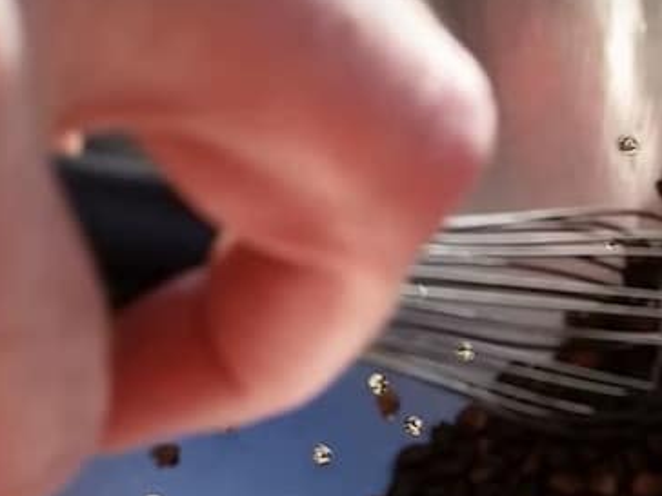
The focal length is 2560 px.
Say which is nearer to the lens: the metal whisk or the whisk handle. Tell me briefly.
Closer: the whisk handle
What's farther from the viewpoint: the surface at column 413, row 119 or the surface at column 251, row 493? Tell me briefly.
The farther one is the surface at column 251, row 493.
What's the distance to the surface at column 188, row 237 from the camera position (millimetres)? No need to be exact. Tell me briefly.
Depth: 343 mm.
